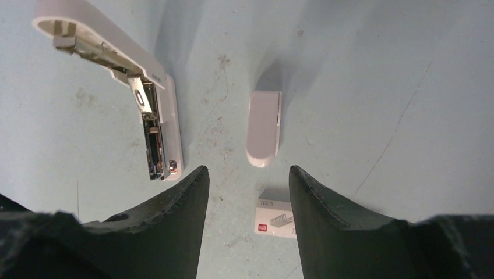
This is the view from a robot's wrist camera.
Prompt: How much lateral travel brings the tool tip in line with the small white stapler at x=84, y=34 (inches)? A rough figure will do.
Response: Left: 3 inches.

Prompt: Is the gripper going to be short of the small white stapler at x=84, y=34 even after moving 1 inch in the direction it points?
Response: Yes.

